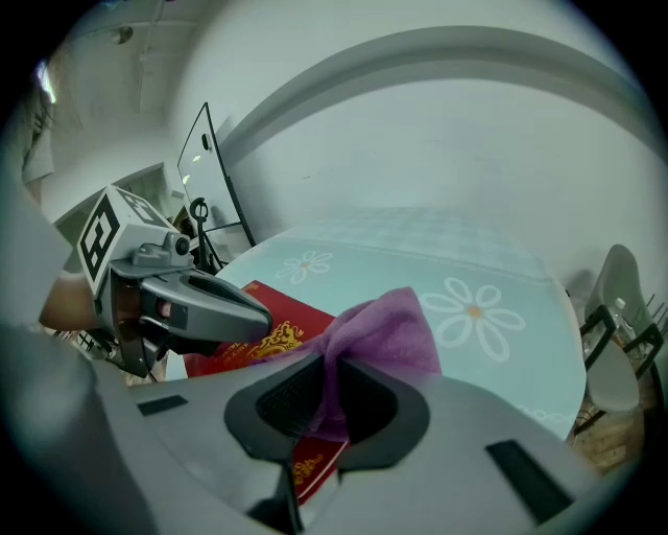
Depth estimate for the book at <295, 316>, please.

7.4 inches.

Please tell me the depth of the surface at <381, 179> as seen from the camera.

26.6 inches.

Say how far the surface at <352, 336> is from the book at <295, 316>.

4.2 inches.

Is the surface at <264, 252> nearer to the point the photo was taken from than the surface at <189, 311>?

No.

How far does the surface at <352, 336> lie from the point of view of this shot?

3.9 inches.

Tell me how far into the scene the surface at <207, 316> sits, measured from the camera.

3.5 inches.

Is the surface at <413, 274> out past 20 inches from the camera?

No.

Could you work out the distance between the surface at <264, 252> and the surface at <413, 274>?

20.0 inches.

